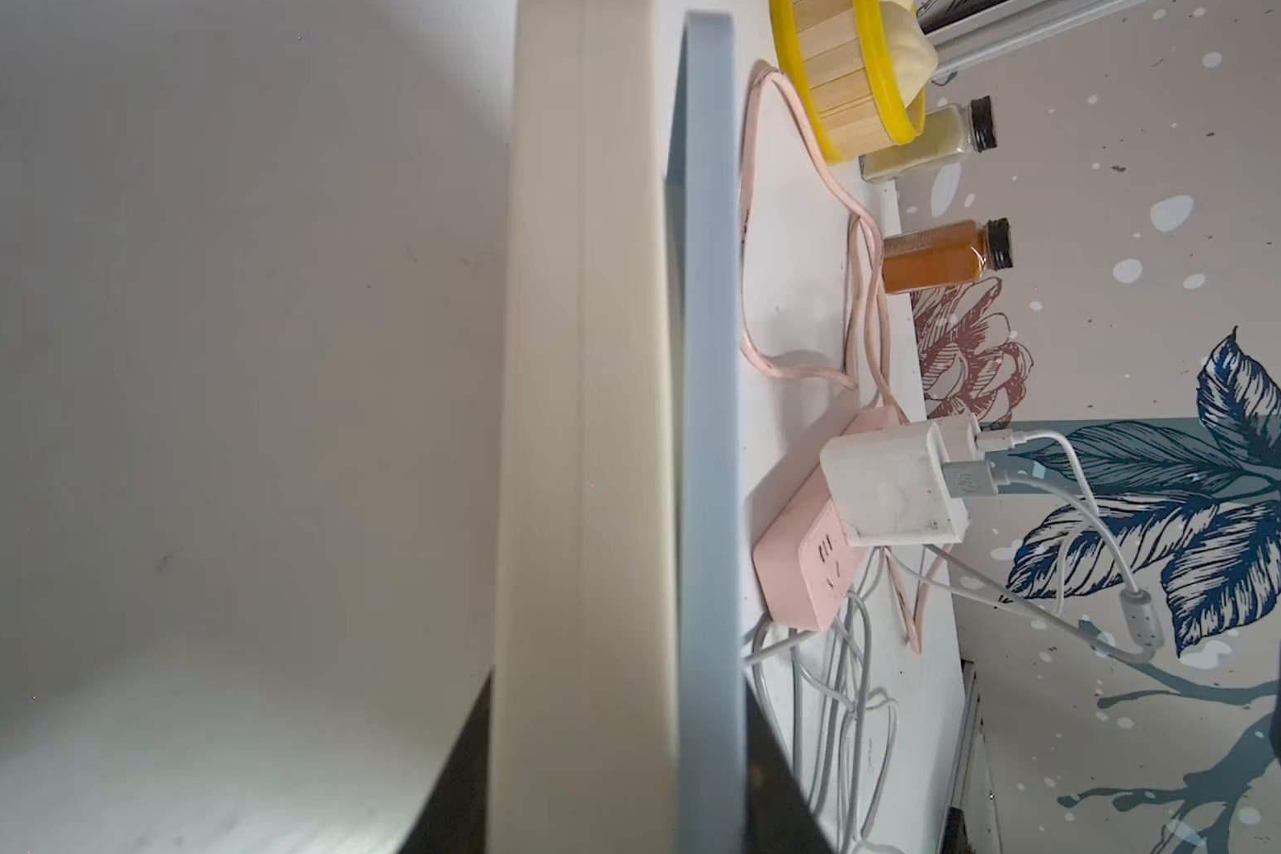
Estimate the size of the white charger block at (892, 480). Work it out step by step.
Actual size ≈ 5.7 cm
Opposite edges: (883, 430), (904, 543)
Apparent size = √((904 - 883)² + (543 - 430)²) = 115 px
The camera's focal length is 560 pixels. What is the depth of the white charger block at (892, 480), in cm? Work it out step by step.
Distance = focal length × actual size / apparent size = 560 × 5.7 / 115 = 27.8 cm
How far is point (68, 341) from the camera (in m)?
0.099
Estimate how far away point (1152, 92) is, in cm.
56.4
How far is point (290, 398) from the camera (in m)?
0.124
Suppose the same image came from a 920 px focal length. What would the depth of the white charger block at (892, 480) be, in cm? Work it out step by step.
Distance = focal length × actual size / apparent size = 920 × 5.7 / 115 = 45.6 cm
